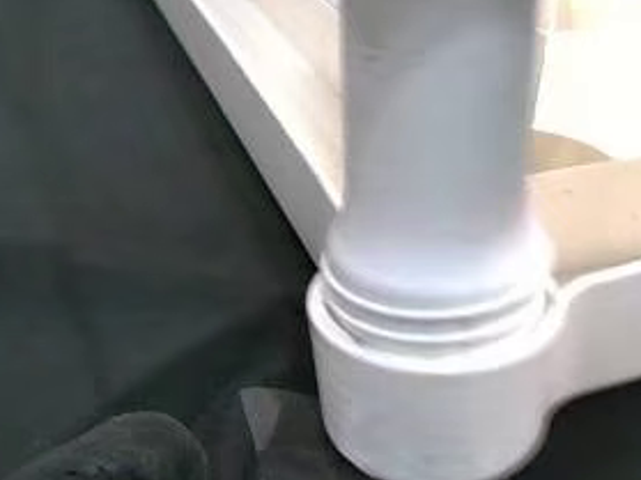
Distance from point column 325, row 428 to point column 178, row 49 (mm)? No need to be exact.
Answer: 271
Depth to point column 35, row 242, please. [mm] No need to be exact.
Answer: 285
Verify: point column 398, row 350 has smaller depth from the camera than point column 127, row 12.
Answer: Yes.
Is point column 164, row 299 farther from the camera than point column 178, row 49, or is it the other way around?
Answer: point column 178, row 49
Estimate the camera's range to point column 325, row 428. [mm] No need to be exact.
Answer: 201
